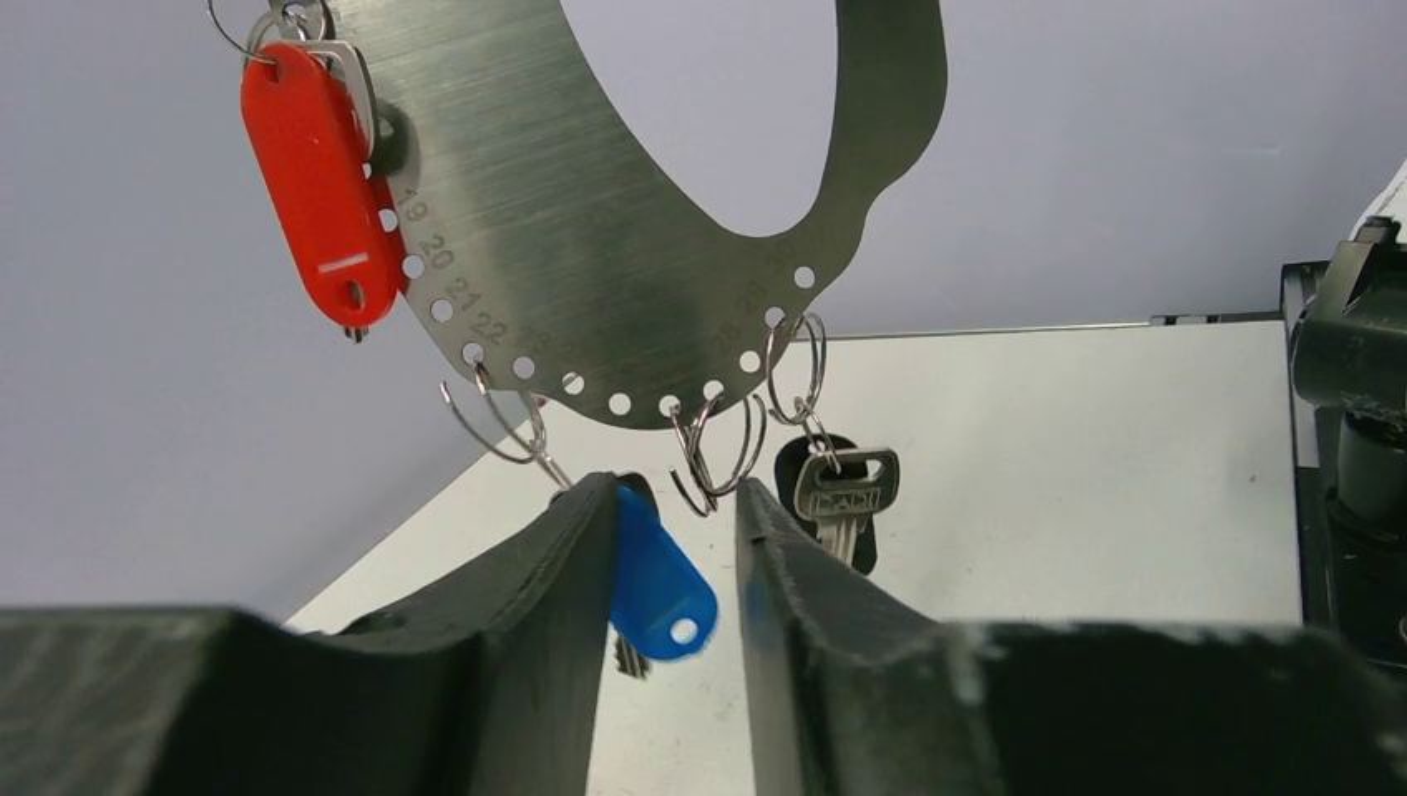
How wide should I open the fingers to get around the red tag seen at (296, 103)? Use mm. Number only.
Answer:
18
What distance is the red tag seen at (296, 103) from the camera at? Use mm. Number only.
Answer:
120
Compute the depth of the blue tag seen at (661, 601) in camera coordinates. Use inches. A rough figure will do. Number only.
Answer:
6
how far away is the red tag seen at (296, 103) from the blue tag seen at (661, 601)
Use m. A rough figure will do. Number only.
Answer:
0.11
